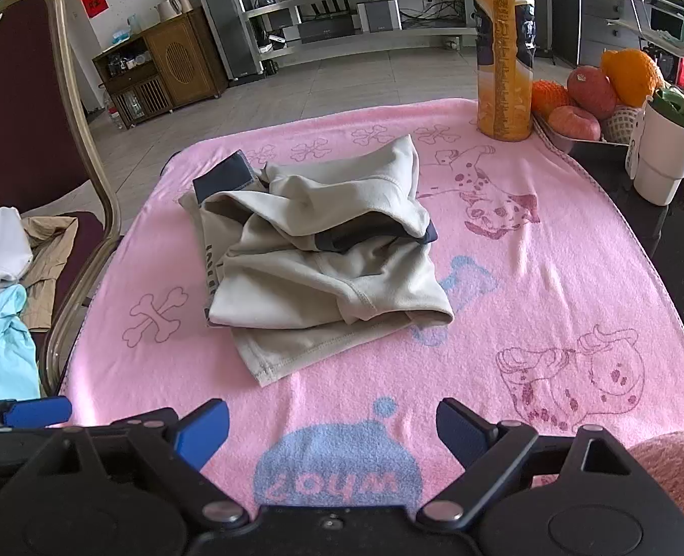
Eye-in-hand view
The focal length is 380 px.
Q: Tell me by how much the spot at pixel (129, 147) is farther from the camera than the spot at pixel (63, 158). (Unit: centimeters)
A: Approx. 143.2 cm.
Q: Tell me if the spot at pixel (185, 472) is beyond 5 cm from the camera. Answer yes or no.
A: Yes.
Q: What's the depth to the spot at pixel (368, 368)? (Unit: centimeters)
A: Approx. 30.4 cm.
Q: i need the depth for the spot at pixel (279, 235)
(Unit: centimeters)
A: Approx. 35.7 cm.
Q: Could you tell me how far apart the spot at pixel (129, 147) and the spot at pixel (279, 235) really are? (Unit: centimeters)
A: Approx. 213.9 cm.
